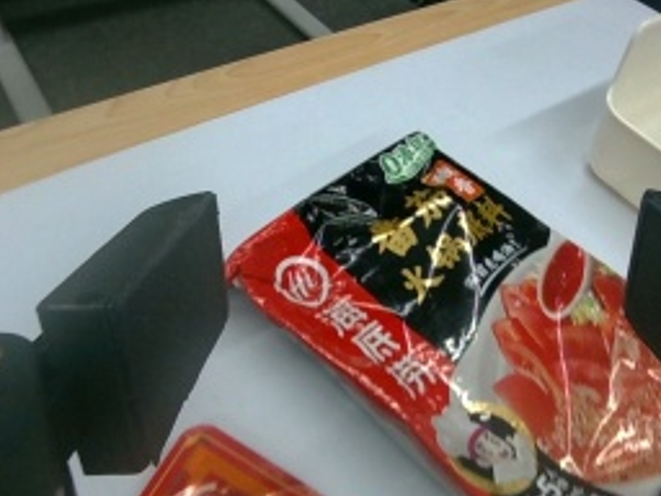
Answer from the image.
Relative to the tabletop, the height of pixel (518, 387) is 2.7 cm.
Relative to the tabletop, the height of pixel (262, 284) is 2.7 cm.
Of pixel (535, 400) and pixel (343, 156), pixel (343, 156) is lower.
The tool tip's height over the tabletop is 15.1 cm.
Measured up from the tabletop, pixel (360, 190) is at 2.9 cm.
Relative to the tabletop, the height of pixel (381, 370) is 2.6 cm.
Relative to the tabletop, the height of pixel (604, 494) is 3.3 cm.
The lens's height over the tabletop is 22.9 cm.
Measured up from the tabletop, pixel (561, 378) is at 2.7 cm.
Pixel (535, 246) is 3.0 cm above the tabletop.
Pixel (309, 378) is 0.0 cm above the tabletop.
